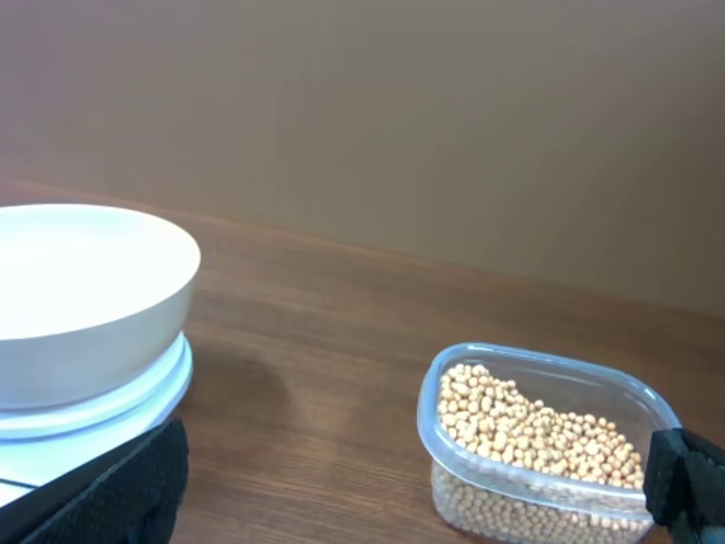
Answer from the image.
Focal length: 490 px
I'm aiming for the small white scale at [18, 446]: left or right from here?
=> Aligning the TCP with the small white scale at [18, 446] requires a shift to the left.
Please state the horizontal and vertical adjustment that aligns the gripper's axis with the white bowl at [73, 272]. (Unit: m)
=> To center the white bowl at [73, 272] on the tool axis, the gripper moves 0.261 m to the left and 0.078 m down.
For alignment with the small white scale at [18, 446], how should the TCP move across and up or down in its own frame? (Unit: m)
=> The in-plane displacement from the gripper axis to the small white scale at [18, 446] amounts to 0.220 m to the left and 0.123 m down.
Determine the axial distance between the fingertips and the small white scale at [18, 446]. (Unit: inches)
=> In the gripper's forward direction, the gap from the tips to the small white scale at [18, 446] measures 4.9 in.
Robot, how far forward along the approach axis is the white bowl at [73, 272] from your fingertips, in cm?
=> Along the gripper's pointing direction, the white bowl at [73, 272] lies ahead of the fingertips by 25.1 cm.
